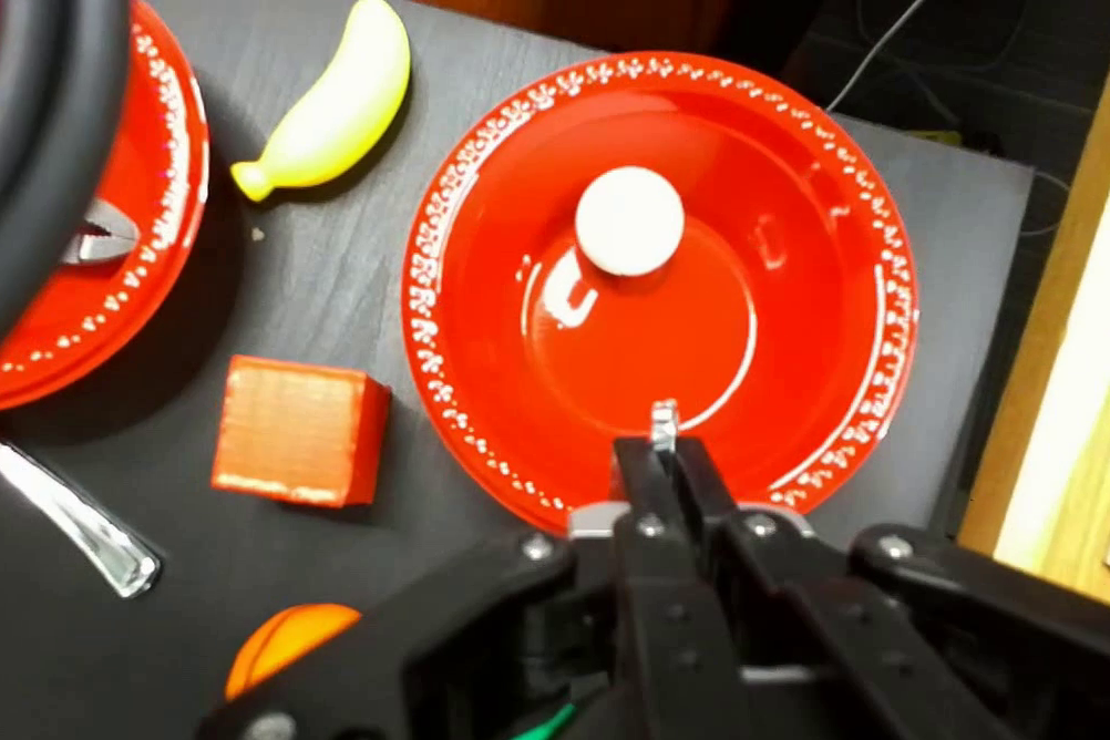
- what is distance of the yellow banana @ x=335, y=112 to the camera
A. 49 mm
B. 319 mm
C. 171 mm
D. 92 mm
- B. 319 mm
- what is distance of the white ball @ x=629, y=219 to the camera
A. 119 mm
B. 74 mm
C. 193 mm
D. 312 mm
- D. 312 mm
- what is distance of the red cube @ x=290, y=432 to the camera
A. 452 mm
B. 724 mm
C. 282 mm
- C. 282 mm
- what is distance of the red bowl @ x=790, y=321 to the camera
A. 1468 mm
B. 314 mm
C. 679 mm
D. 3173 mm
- B. 314 mm
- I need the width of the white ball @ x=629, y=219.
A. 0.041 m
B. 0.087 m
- A. 0.041 m
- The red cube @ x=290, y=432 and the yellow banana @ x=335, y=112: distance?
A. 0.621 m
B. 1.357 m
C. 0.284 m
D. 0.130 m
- D. 0.130 m
